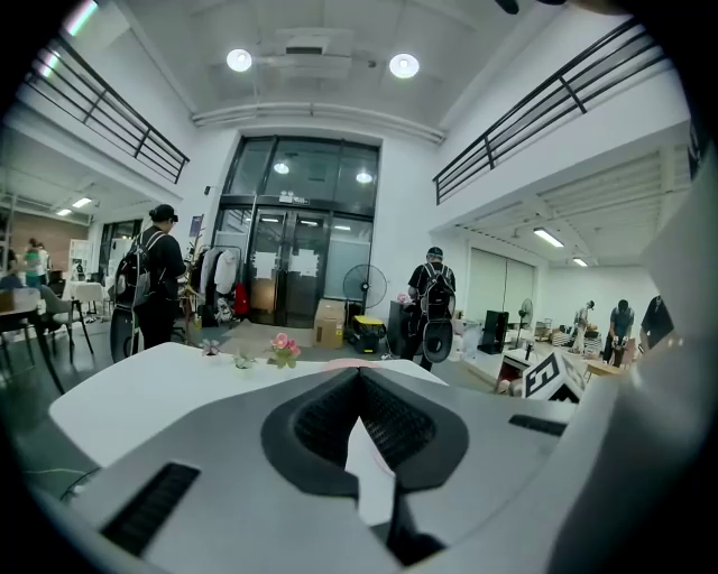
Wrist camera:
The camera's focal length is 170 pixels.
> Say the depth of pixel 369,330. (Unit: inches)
103.7 in or so.
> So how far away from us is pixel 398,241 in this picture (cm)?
371.5 cm, roughly.
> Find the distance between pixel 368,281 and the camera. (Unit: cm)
I'd estimate 367.3 cm.
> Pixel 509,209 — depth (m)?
2.388 m or so.
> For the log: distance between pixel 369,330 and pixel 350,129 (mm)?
Roughly 4730 mm in a straight line.
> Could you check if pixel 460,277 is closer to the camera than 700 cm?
Yes.
